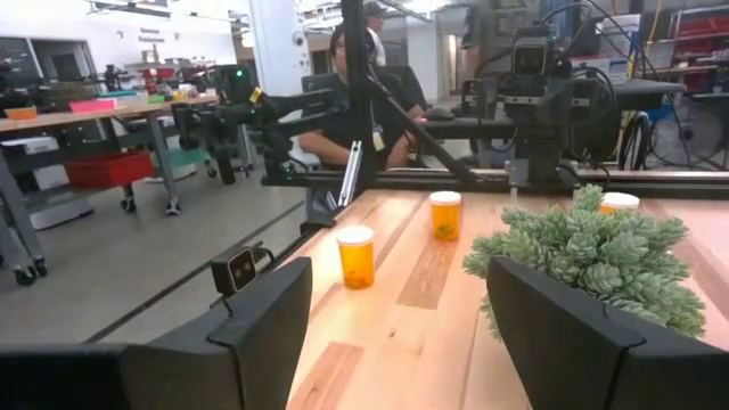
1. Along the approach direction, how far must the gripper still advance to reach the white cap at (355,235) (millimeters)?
It's 306 millimeters.
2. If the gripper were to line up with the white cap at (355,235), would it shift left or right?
I'm going with left.
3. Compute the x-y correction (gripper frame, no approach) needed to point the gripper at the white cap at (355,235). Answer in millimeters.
Go 22 millimeters left and 130 millimeters down.
